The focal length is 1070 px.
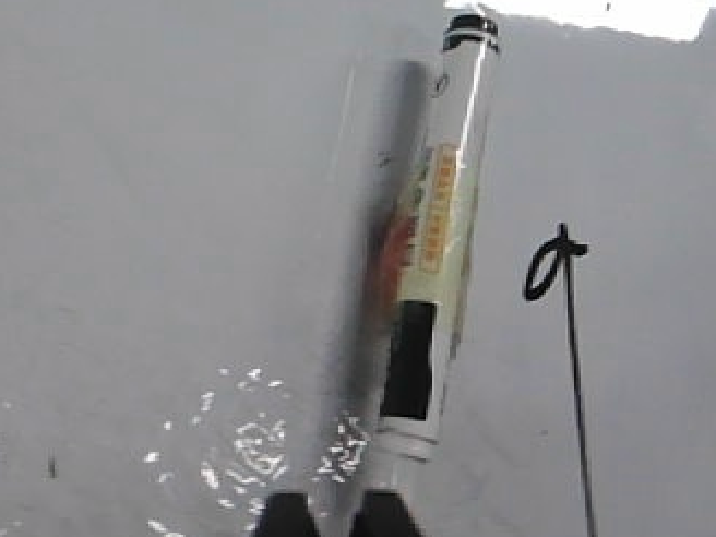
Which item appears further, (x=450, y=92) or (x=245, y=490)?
(x=450, y=92)

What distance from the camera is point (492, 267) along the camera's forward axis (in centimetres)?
31.5

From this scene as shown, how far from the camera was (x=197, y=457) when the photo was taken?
248mm

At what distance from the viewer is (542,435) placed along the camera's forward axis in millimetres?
320

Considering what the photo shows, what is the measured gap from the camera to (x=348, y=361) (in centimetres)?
27.8

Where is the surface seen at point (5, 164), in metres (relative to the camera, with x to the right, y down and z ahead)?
(-0.075, -0.022, 0.228)

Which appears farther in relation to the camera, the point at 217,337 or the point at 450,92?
the point at 450,92

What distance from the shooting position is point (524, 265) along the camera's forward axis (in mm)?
324

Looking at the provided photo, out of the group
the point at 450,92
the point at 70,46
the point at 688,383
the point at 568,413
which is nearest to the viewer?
the point at 70,46

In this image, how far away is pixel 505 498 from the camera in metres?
0.307

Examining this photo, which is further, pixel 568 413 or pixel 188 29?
pixel 568 413

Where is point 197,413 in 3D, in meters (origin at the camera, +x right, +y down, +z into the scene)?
(-0.037, 0.034, 0.249)

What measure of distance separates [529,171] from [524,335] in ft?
0.166

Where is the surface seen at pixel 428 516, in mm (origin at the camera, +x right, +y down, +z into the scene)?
(19, 66, 288)

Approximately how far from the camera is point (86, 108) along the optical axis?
0.240 metres

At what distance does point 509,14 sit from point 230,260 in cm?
13.0

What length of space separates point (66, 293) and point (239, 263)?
4.5 cm

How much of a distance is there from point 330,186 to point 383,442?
0.221ft

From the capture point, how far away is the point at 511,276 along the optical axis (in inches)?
12.59

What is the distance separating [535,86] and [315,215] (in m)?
0.099

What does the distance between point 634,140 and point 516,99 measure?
0.185 feet

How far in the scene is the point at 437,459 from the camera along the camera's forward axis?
293 millimetres

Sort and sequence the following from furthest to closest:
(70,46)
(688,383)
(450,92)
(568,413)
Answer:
(688,383)
(568,413)
(450,92)
(70,46)
